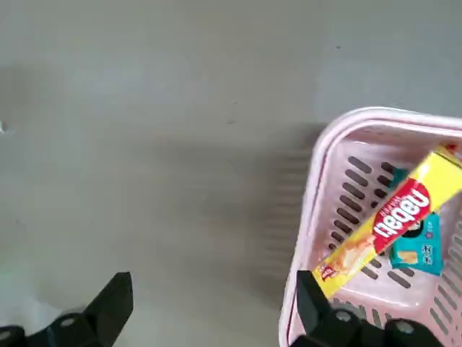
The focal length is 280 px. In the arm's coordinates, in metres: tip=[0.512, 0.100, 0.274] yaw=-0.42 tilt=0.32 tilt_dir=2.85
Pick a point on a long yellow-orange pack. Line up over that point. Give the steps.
Long yellow-orange pack: pixel (435, 181)
Going straight down, the gripper lands at: (284, 183)
Error right in the picture ≈ 0.146 m
Error up in the picture ≈ 0.034 m
Picture right, in the arm's axes = (cos(yaw), sin(yaw)) = (cos(-0.42), sin(-0.42)) = (0.913, -0.408)
Picture up, in the arm's axes = (-sin(yaw), cos(yaw)) = (0.408, 0.913)
Move = error right × picture right + error up × picture up = 0.146 × (0.913, -0.408) + 0.034 × (0.408, 0.913) = (0.147, -0.029) m
Goal = tip + move = (0.512, 0.100) + (0.147, -0.029) = (0.659, 0.071) m
Distance to move = √(0.147² + (-0.029)²) = 0.150 m
Lined up before the move (within 0.02 m)? 0.150 ≥ 0.02, so no
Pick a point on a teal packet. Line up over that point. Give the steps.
Teal packet: pixel (416, 249)
Going straight down, the gripper lands at: (284, 183)
Error right in the picture ≈ 0.165 m
Error up in the picture ≈ -0.067 m
Picture right, in the arm's axes = (cos(yaw), sin(yaw)) = (cos(-0.42), sin(-0.42)) = (0.913, -0.408)
Picture up, in the arm's axes = (-sin(yaw), cos(yaw)) = (0.408, 0.913)
Move = error right × picture right + error up × picture up = 0.165 × (0.913, -0.408) + (-0.067) × (0.408, 0.913) = (0.123, -0.128) m
Goal = tip + move = (0.512, 0.100) + (0.123, -0.128) = (0.635, -0.028) m
Distance to move = √(0.123² + (-0.128)²) = 0.178 m
Lined up before the move (within 0.02 m)? 0.178 ≥ 0.02, so no
